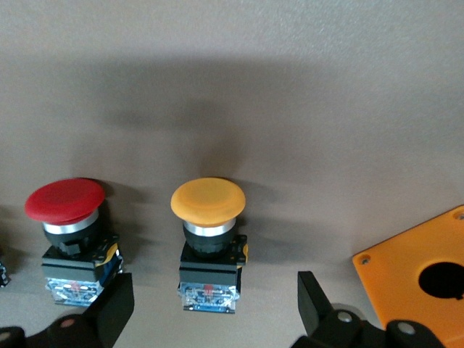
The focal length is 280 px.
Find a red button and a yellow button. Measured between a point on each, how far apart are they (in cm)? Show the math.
Red button: pixel (63, 202), depth ≈ 14.7 cm
Yellow button: pixel (206, 202), depth ≈ 14.1 cm
Offset in the image plane ≈ 7.7 cm
Depth offset = 14.7 − 14.1 = 0.6 cm
Distance = √(offset in the image plane² + depth offset²) = √(7.7² + 0.6²) = 7.7 cm
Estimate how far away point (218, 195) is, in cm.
14.6
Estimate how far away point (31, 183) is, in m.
0.173
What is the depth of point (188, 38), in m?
0.133
